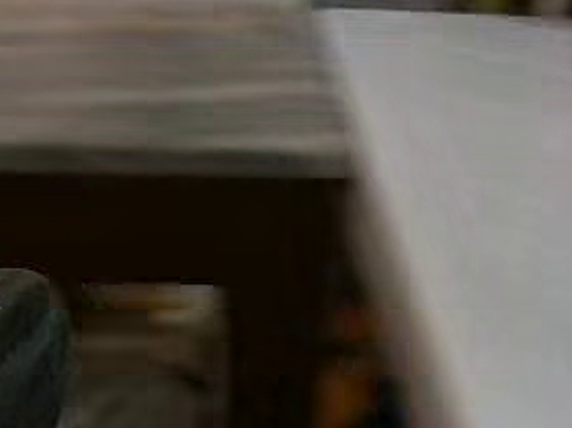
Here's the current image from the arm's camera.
Input: which one is more distant the spot at <474, 320> or the spot at <152, 123>
Return JSON.
Output: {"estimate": "spot at <152, 123>"}
Input: Which is nearest the camera out of the spot at <50, 97> and the spot at <345, 37>? Return JSON.
Output: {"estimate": "spot at <50, 97>"}
Input: Determine the distance from the spot at <50, 97> to the spot at <152, 123>. (Unit: millimeters) Return JSON.
Output: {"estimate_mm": 67}
Input: Would the spot at <378, 89> be farther from the viewpoint than the spot at <495, 326>? Return JSON.
Output: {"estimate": true}
